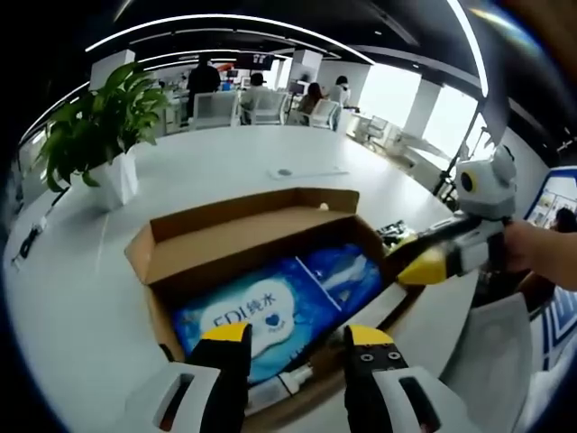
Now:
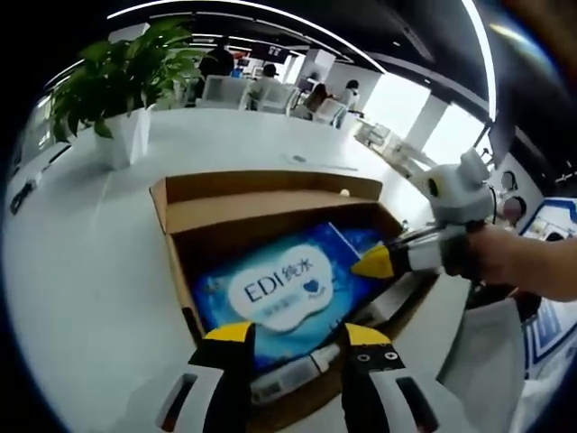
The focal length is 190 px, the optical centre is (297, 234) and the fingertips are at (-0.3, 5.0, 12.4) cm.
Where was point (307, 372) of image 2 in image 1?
[276, 393]
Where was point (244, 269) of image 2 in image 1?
[215, 302]
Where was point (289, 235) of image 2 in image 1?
[256, 271]
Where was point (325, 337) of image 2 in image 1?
[286, 365]
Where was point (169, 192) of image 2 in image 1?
[155, 233]
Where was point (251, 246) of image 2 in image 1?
[221, 281]
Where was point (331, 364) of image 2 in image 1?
[301, 386]
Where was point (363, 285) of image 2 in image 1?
[325, 316]
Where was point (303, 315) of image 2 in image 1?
[264, 346]
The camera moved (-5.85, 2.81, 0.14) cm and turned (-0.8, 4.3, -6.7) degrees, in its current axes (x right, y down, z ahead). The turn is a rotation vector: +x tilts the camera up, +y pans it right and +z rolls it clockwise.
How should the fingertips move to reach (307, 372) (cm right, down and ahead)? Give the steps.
Match in image 1: (276, 393)
Lens distortion: too large to triangulate
Depth: about 13.8 cm
Right of the camera: about 0.9 cm
Down from the camera: about 12.4 cm
Offset = (right, down, depth) - fingertips = (0.9, 12.4, 13.8) - (-0.3, 5.0, 12.4) = (1.2, 7.4, 1.4) cm
Between the fingers? no
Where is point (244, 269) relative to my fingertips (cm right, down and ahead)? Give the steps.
Match in image 1: (215, 302)
Lens distortion: too large to triangulate
Depth: about 17.8 cm
Right of the camera: about -5.2 cm
Down from the camera: about 3.4 cm
Offset = (right, down, depth) - fingertips = (-5.2, 3.4, 17.8) - (-0.3, 5.0, 12.4) = (-4.9, -1.6, 5.4) cm
Between the fingers? no
